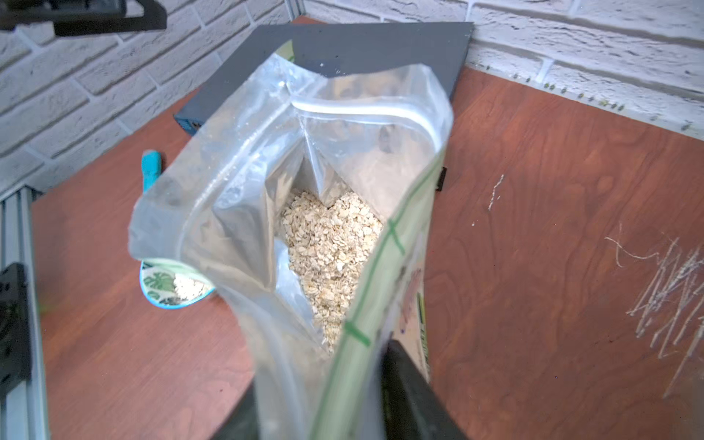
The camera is eleven inches above the table.
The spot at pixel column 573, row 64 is one inch above the table.
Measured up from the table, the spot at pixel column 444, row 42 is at two inches.
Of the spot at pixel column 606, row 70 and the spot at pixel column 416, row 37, the spot at pixel column 416, row 37 is higher.
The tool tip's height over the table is six inches.
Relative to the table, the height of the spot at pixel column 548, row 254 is zero inches.
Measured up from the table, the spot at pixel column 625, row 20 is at three inches.
